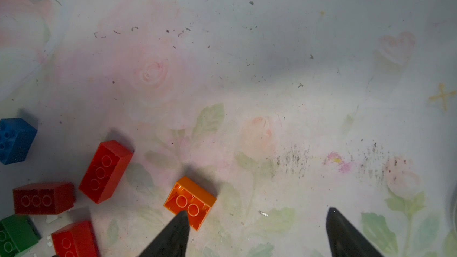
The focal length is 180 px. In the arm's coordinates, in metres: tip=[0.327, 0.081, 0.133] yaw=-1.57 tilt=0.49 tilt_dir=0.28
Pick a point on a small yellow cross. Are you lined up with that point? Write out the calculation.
Small yellow cross: at (443, 95)
Spot straight below the gripper: (269, 158)
Error right in the picture ≈ 0.182 m
Error up in the picture ≈ 0.070 m
Picture right, in the arm's axes = (cos(yaw), sin(yaw)) = (cos(-1.57), sin(-1.57)) = (0.001, -1.000)
Picture up, in the arm's axes = (-sin(yaw), cos(yaw)) = (1.000, 0.001)
Move = error right × picture right + error up × picture up = 0.182 × (0.001, -1.000) + 0.070 × (1.000, 0.001) = (0.070, -0.182) m
Target = tip + move = (0.327, 0.081) + (0.070, -0.182) = (0.397, -0.101) m
Distance to move = √(0.070² + (-0.182)²) = 0.195 m
Lined up (within 0.02 m)? 0.195 ≥ 0.02, so no
